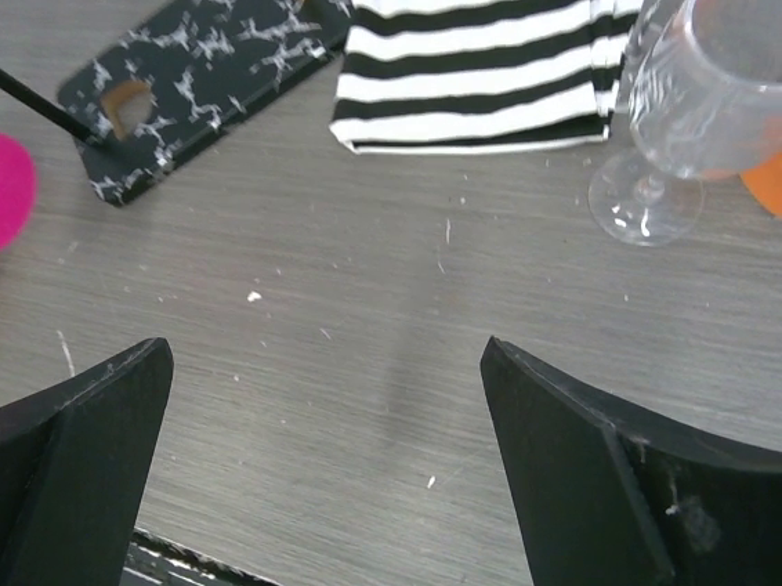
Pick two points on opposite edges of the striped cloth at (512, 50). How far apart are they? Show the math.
True size ≈ 19.3 cm
Opposite edges: (346, 50), (622, 50)
Apparent size = 622 − 346 = 276 px
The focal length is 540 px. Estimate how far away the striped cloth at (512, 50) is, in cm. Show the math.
Depth = focal length × true size / apparent size = 540 × 19.3 / 276 = 37.8 cm
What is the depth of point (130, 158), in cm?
45.5
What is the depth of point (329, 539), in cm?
36.5
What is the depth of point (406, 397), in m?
0.370
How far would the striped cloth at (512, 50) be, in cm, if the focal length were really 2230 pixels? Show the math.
Depth = focal length × true size / apparent size = 2230 × 19.3 / 276 = 155.9 cm
